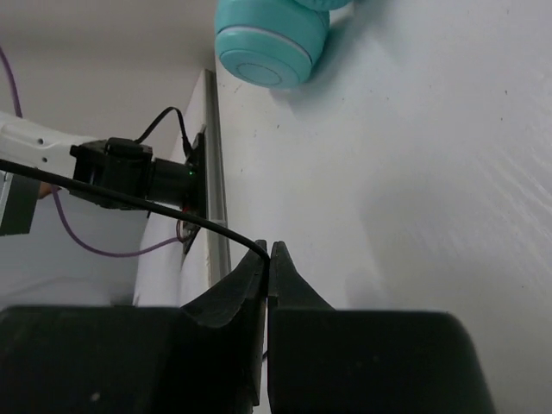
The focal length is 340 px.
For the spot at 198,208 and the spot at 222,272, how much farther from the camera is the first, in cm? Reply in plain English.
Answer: Compared with the spot at 222,272, the spot at 198,208 is farther from the lens by 9.2 centimetres.
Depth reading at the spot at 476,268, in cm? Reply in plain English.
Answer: Along the camera's viewing axis, the spot at 476,268 is 11.3 centimetres out.
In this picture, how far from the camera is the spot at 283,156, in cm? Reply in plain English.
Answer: Along the camera's viewing axis, the spot at 283,156 is 26.8 centimetres out.
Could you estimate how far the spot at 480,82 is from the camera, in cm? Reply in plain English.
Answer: In this image, the depth of the spot at 480,82 is roughly 12.6 centimetres.
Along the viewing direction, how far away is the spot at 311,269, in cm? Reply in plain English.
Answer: Relative to the camera, the spot at 311,269 sits at a depth of 19.9 centimetres.
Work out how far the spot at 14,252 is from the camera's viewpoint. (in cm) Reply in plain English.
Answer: The spot at 14,252 sits 103.9 centimetres from the camera.
